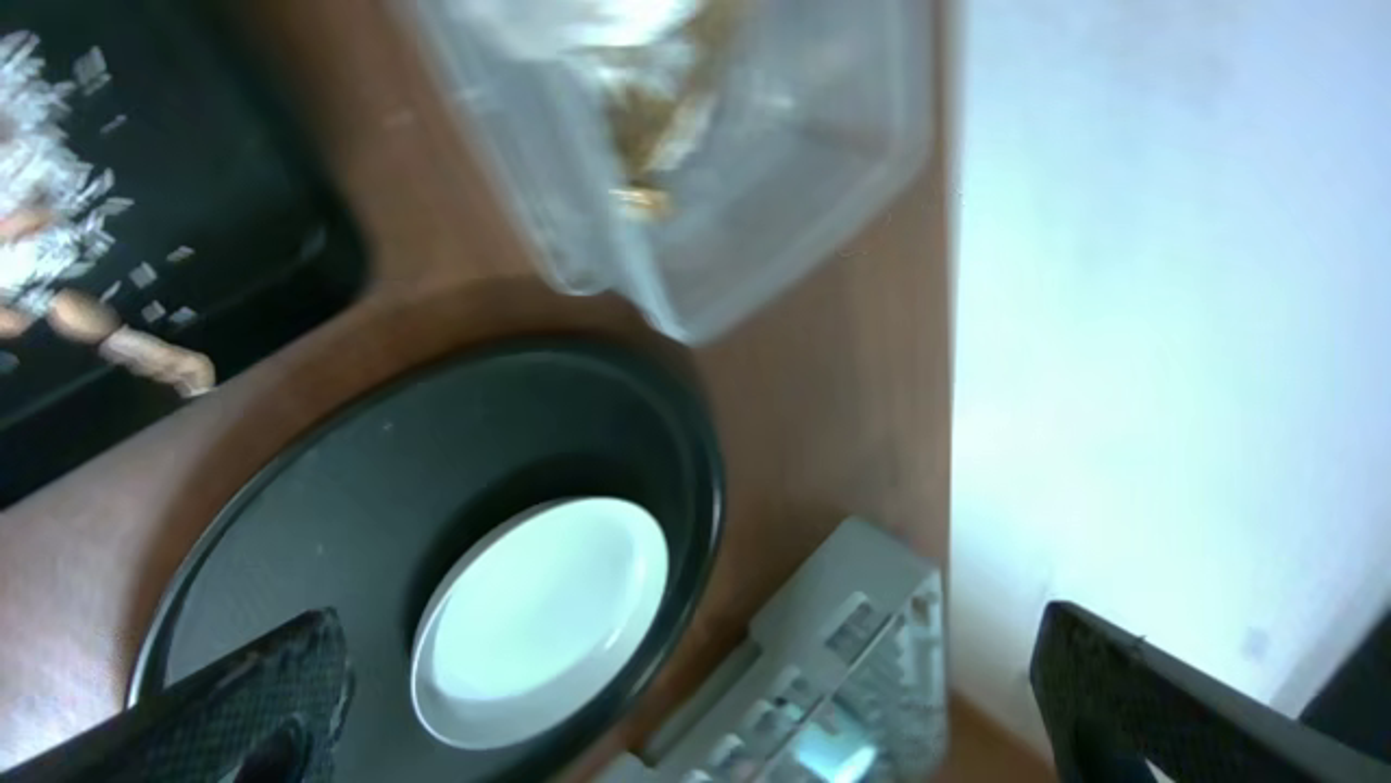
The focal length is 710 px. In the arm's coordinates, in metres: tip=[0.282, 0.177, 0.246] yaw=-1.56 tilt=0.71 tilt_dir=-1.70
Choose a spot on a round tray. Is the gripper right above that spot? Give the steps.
Round tray: pixel (537, 423)
Spot straight below the gripper: (250, 203)
Offset right in the picture ≈ 0.106 m
Offset up in the picture ≈ -0.147 m
Picture right, in the arm's axes = (cos(yaw), sin(yaw)) = (cos(-1.56), sin(-1.56)) = (0.011, -1.000)
Picture up, in the arm's axes = (-sin(yaw), cos(yaw)) = (1.000, 0.011)
Move = offset right × picture right + offset up × picture up = 0.106 × (0.011, -1.000) + (-0.147) × (1.000, 0.011) = (-0.146, -0.108) m
New position = tip + move = (0.282, 0.177) + (-0.146, -0.108) = (0.136, 0.069) m
Length of the move = √((-0.146)² + (-0.108)²) = 0.182 m
Lined up (within 0.02 m)? 0.182 ≥ 0.02, so no
